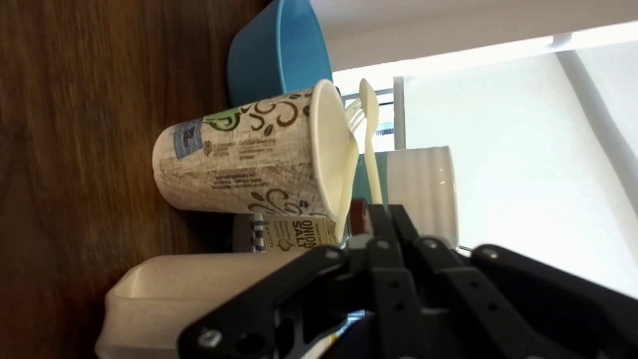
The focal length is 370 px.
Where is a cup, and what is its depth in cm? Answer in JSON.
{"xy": [249, 160], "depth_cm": 21.0}
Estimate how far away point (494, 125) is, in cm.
131.8
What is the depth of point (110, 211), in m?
0.20
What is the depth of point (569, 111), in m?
1.23
